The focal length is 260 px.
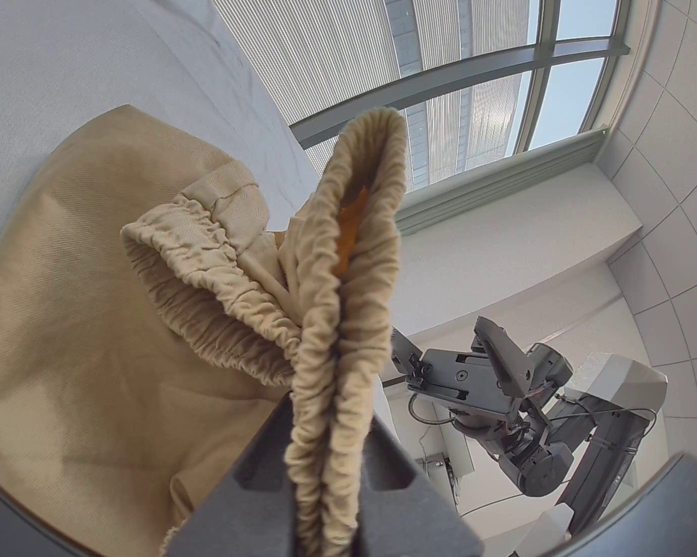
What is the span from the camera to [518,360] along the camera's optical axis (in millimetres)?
160

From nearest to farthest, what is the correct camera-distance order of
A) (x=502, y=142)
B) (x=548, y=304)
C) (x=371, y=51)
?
(x=371, y=51) < (x=502, y=142) < (x=548, y=304)

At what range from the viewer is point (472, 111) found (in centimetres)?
136.9

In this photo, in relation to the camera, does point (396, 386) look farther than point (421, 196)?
Yes

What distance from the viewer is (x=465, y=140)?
156.7 centimetres

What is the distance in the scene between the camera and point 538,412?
0.241 m

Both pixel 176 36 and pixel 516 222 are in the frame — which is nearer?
pixel 176 36

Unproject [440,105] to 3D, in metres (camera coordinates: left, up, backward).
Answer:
(-0.546, 0.958, -1.261)

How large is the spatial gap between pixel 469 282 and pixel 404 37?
1.648 m

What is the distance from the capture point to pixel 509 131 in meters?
1.630

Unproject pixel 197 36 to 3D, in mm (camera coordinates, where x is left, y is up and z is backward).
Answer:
(276, 460, -319)

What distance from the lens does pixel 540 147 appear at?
5.508ft

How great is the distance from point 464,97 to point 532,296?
173.8 cm

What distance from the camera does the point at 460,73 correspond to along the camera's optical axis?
107.8cm

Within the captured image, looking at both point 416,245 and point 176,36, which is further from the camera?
point 416,245

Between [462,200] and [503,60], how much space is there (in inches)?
40.58

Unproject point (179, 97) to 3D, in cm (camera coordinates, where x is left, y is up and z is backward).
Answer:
(20.6, 22.4, -23.6)

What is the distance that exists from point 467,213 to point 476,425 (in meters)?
2.114

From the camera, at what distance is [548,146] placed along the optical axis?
5.457 ft

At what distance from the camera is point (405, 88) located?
1124 mm

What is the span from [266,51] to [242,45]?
0.340 feet

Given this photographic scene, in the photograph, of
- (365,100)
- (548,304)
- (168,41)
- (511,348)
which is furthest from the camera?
(548,304)

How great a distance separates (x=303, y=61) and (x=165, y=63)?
0.972 metres
